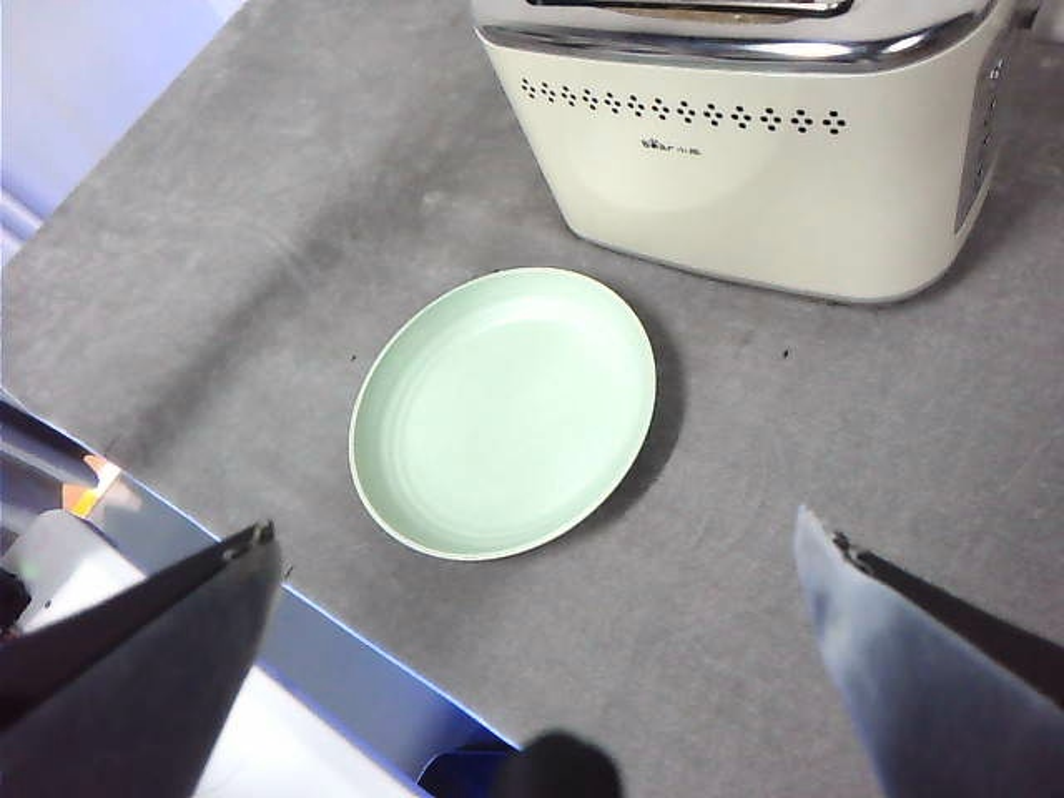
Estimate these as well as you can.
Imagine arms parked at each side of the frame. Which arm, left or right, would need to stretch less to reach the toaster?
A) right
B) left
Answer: A) right
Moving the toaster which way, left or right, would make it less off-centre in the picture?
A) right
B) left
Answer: B) left
